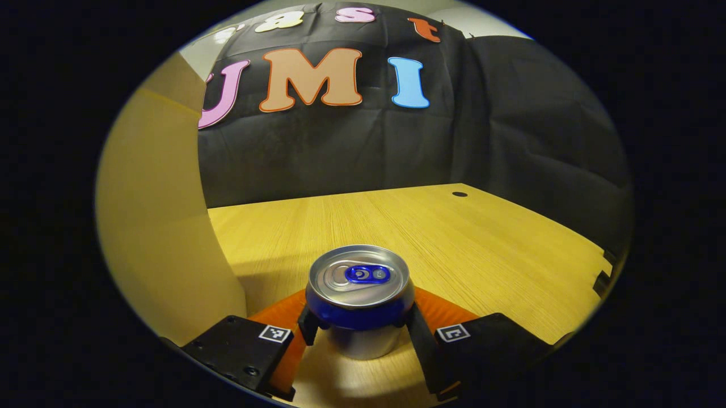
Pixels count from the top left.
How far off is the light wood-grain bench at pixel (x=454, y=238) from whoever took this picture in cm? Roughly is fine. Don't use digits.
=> Thirty-one centimetres.
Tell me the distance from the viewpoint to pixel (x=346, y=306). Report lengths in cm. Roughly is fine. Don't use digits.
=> Eight centimetres.
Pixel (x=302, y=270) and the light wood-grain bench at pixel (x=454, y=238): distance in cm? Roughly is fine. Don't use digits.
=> Twenty-eight centimetres.
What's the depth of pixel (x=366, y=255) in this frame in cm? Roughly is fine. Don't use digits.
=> Twelve centimetres.
